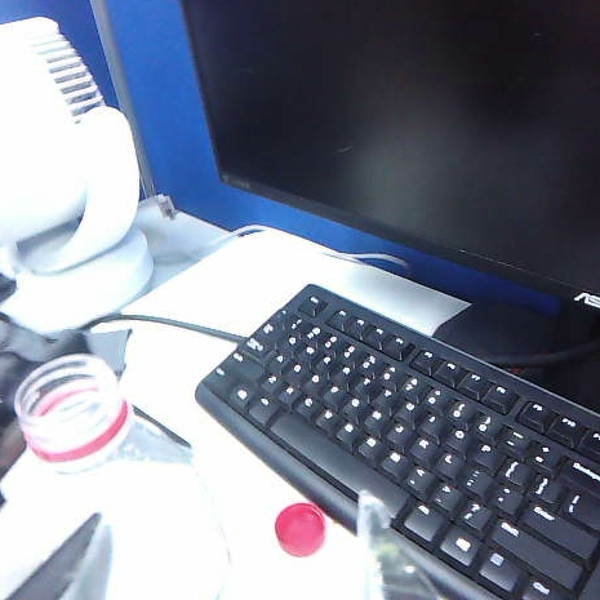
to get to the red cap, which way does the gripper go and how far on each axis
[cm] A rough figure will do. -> 1 centimeter right / 24 centimeters down / 18 centimeters forward
